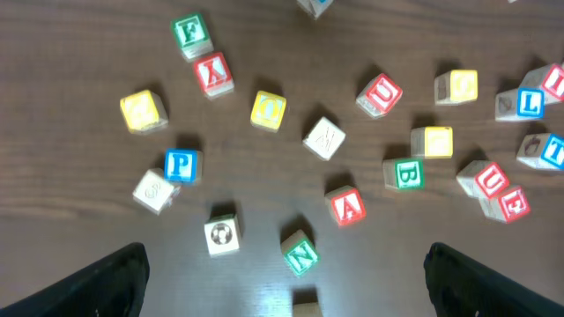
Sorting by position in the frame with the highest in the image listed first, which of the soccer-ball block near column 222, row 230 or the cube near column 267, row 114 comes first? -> The cube.
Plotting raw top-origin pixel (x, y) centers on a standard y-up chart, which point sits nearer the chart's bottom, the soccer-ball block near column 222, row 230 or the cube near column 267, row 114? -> The cube.
